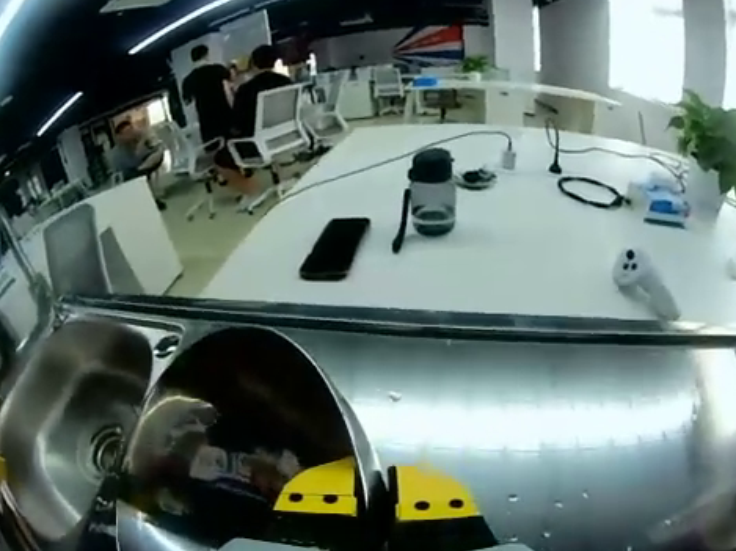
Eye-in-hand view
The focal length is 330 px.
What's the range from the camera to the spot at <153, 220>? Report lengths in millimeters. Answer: 1782
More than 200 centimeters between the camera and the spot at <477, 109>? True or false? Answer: true
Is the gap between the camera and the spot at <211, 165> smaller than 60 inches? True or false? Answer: false
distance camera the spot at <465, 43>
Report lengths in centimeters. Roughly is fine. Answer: 420
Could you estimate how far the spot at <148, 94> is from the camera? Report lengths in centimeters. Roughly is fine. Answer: 382
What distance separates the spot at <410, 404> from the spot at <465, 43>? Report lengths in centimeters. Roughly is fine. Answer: 572
